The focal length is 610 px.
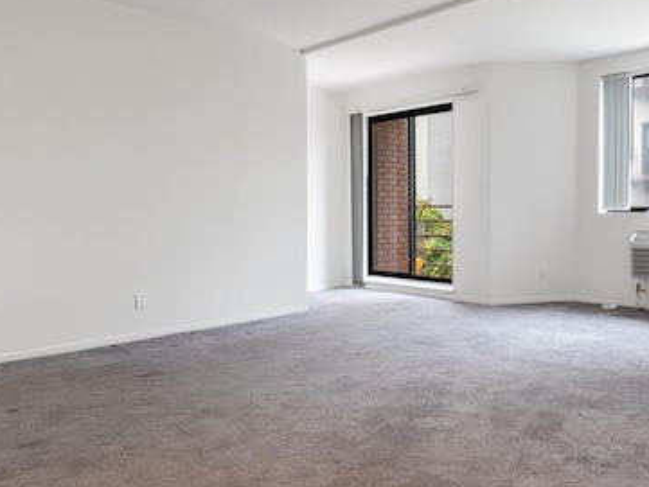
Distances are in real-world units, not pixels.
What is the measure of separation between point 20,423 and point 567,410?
2615mm

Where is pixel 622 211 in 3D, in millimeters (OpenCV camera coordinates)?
(3012, -318, 5736)

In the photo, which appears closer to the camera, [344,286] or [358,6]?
[358,6]

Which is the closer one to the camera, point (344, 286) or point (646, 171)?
point (646, 171)

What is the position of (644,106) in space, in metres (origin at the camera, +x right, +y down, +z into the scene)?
(3.23, -1.38, 5.64)

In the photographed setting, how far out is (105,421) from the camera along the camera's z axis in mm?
3150

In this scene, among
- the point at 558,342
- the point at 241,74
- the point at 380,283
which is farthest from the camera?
the point at 380,283

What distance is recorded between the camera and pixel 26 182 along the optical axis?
444cm

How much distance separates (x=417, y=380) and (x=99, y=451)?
65.8 inches

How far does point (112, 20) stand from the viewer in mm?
4743

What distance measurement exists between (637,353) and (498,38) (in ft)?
9.65

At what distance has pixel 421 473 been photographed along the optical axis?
7.63ft

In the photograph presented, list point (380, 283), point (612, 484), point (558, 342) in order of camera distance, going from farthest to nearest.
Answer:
point (380, 283) → point (558, 342) → point (612, 484)

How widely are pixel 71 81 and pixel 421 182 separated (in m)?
4.81

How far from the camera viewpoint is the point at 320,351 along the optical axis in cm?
438

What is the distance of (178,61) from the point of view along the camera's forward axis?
508cm

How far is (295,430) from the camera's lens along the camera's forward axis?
286 centimetres

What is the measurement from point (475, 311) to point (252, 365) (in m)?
2.56

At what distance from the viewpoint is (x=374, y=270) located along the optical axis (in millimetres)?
7849

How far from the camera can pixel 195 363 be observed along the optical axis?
4197 millimetres

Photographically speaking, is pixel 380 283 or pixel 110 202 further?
pixel 380 283

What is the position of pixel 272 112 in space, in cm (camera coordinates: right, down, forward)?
(-46, -122, 567)

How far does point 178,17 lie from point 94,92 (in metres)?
0.92
